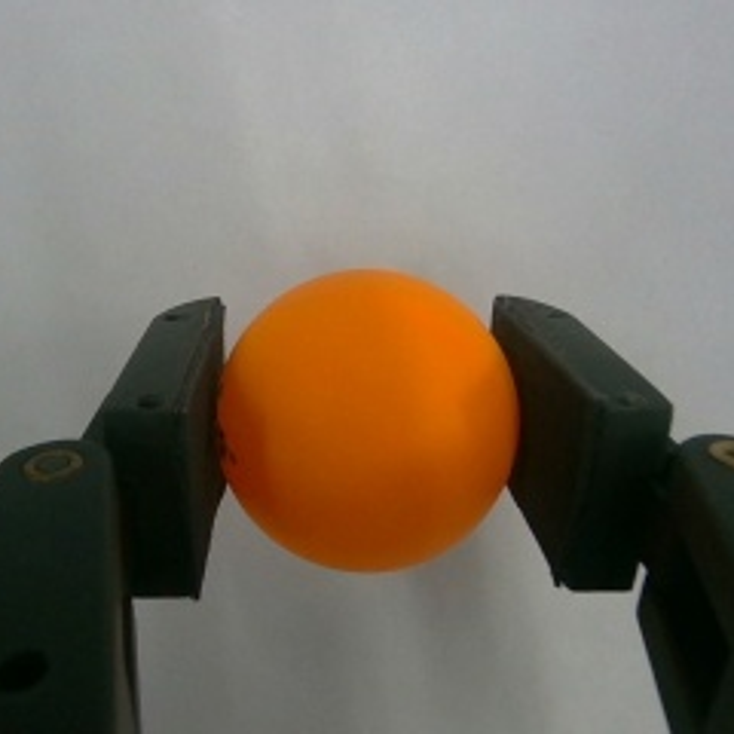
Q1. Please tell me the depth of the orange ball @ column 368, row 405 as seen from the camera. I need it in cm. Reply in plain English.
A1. I'd estimate 8.5 centimetres.

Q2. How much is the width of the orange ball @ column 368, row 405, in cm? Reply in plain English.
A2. Maybe 4.0 centimetres.

